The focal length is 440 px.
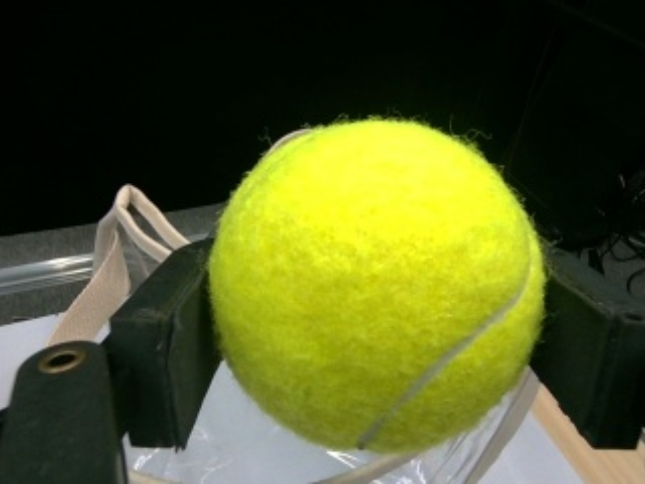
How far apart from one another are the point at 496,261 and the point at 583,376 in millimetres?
26

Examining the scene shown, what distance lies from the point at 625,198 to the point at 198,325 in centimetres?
175.7

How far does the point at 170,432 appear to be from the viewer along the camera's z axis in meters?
0.070

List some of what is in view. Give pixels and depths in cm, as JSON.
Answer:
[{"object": "yellow tennis ball", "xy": [377, 289], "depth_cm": 6.4}]

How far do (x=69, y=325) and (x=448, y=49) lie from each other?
1.195 m

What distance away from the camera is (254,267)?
0.071m

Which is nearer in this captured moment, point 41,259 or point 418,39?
point 418,39

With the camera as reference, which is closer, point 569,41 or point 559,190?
point 569,41

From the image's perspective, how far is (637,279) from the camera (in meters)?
1.461

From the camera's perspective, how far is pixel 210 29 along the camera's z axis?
0.976 meters

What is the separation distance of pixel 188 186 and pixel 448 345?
4.235 feet

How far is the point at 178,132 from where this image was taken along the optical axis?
114.0 centimetres

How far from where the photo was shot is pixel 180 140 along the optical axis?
3.798 ft

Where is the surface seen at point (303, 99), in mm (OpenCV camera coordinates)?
(-51, -380, 1172)

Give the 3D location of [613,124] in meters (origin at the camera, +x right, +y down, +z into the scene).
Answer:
(0.863, -0.350, 1.274)

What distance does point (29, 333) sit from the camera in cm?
39.1

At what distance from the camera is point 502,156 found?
1439 mm

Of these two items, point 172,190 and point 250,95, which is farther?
point 172,190
